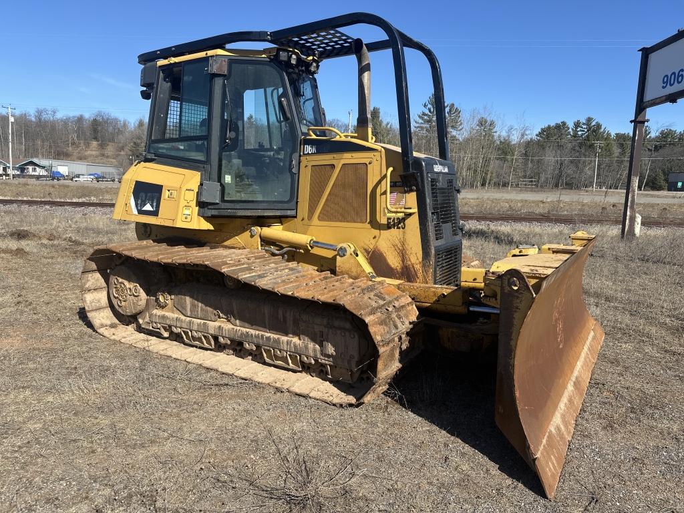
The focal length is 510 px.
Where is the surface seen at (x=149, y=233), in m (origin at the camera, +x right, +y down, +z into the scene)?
(-2.52, -0.30, 6.66)

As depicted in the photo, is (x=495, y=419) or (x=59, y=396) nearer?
(x=495, y=419)

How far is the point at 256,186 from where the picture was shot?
17.6 feet

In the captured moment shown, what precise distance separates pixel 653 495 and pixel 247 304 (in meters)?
3.63

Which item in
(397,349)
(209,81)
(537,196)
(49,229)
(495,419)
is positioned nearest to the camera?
(495,419)

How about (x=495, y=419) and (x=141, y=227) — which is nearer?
(x=495, y=419)

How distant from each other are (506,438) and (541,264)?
1.41m

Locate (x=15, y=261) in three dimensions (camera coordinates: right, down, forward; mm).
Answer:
(-6651, 102, 10344)

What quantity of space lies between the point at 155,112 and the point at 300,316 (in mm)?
3072

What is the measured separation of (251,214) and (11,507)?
10.6 feet

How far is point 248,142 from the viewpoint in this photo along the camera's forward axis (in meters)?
5.34

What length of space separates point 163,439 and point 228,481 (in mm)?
777

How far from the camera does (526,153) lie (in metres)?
59.7

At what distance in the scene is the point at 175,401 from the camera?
172 inches

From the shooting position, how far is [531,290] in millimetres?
3186

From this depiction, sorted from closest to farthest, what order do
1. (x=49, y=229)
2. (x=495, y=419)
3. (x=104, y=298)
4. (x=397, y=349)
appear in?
(x=495, y=419) → (x=397, y=349) → (x=104, y=298) → (x=49, y=229)

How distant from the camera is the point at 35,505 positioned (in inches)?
116

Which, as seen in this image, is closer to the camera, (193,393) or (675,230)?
(193,393)

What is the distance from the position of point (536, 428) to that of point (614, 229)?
14099mm

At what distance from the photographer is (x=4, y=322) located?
646cm

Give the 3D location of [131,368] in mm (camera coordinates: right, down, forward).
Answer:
(-2110, 1124, 5098)

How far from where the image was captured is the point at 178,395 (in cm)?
449

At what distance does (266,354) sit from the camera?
16.5 ft
